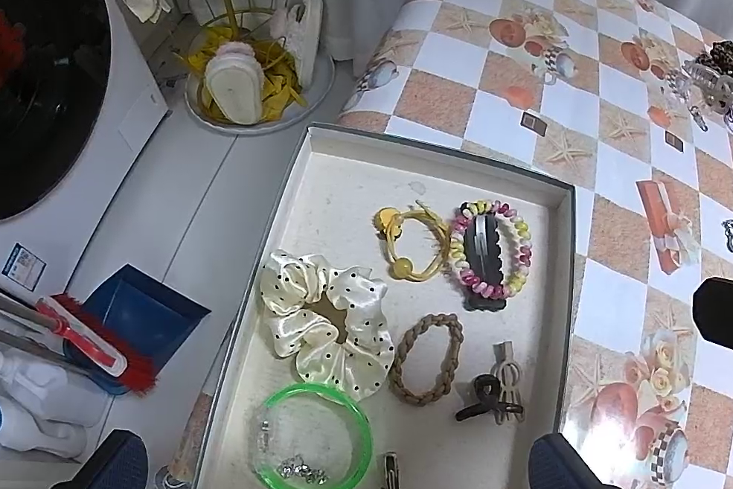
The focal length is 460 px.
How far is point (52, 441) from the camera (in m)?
0.728
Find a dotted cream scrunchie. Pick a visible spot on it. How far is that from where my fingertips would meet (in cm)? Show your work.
Where the fingertips would meet: at (335, 422), depth ≈ 13.1 cm
Dotted cream scrunchie: at (292, 283), depth ≈ 27.8 cm
Forward = object depth − fingertip depth = 27.8 − 13.1 = 14.7 cm
Right of the fingertips ≈ -2.7 cm
Down from the fingertips ≈ -4.7 cm
Distance = √(forward² + right² + down²) = √(14.7² + (-2.7)² + (-4.7)²) = 15.7 cm
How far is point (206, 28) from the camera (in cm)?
111.0
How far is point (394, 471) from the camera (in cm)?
27.5
